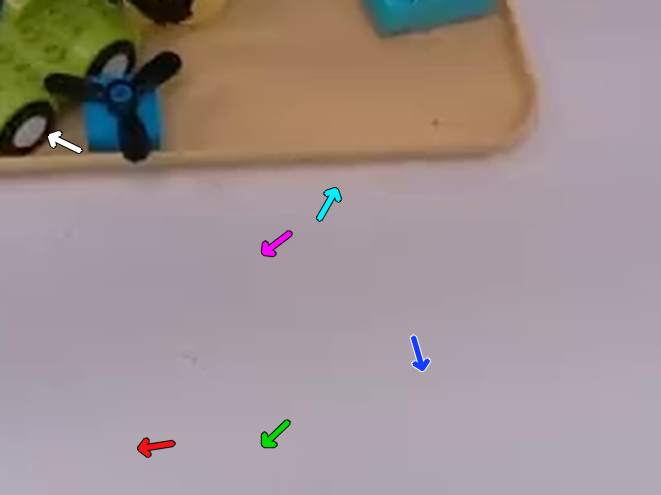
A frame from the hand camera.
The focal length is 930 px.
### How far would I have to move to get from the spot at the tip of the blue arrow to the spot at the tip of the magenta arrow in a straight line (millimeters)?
83mm

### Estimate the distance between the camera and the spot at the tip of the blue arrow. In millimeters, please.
386mm

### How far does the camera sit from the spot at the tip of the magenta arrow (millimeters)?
403mm

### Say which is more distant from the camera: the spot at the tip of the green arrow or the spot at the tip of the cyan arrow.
The spot at the tip of the cyan arrow

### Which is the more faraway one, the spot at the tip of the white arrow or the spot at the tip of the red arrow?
The spot at the tip of the white arrow

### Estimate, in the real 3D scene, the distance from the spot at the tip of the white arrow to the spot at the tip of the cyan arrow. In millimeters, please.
129mm

